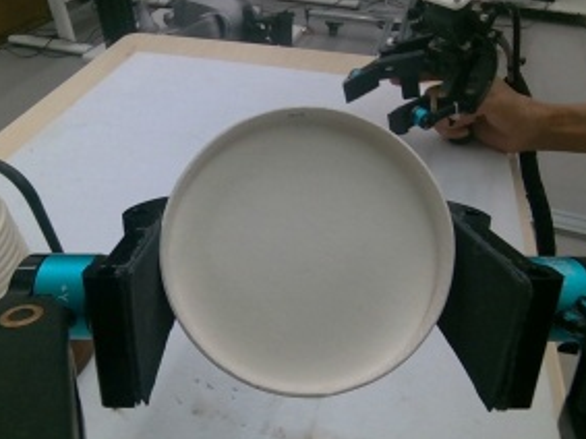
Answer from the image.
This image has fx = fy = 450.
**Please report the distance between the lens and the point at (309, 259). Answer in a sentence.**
In camera coordinates, the point at (309, 259) has a depth of 0.092 m.

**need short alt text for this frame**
Gripper holding a round off-white object

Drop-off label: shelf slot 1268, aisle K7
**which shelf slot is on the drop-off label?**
The label says shelf slot 1268.

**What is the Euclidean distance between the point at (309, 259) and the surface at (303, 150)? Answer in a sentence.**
Going straight from the point at (309, 259) to the surface at (303, 150) covers 0.023 m.

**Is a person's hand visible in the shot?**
Yes, there's a hand at the upper right.

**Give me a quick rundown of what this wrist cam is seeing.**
Two black gripper jaws are holding a round, off-white object with a raised rim over a white work surface with a pale wood edge. At the upper right, a person's hand is by another black gripper with teal parts. Lab-type clutter is visible in the background.

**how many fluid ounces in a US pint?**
16 US fluid ounces

